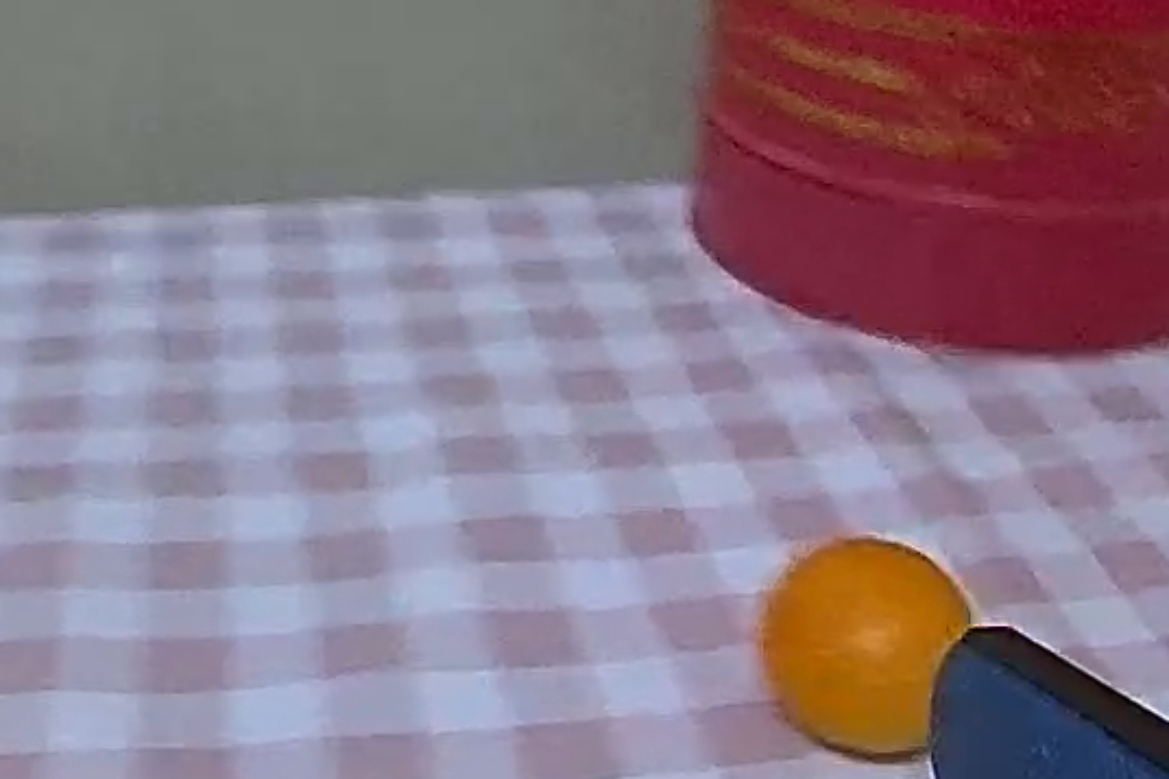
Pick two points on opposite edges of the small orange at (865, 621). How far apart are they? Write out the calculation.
Real span ~ 3.3 cm
Edge pixels: (820, 740), (895, 544)
Apparent span = sqrt((895 - 820)**2 + (740 - 544)**2) = 210 px
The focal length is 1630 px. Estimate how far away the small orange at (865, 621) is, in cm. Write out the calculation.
Distance = focal length * real span / apparent span = 1630 * 3.3 / 210 = 25.6 cm
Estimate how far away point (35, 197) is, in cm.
49.2
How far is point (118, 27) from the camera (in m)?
0.475
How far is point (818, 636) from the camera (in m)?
0.239
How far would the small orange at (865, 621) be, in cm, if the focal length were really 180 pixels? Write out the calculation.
Distance = focal length * real span / apparent span = 180 * 3.3 / 210 = 2.8 cm
